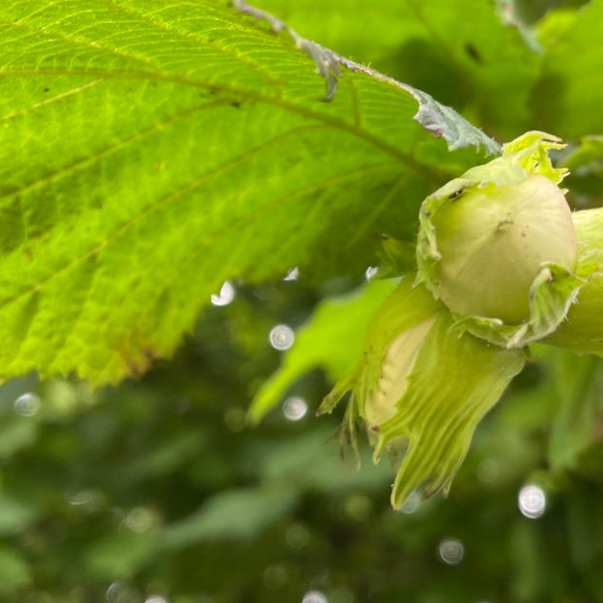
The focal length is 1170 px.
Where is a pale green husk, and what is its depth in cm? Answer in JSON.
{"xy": [421, 389], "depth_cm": 14.1}
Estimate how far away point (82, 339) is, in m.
0.18
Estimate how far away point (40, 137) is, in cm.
15.4
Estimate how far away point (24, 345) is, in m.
0.17
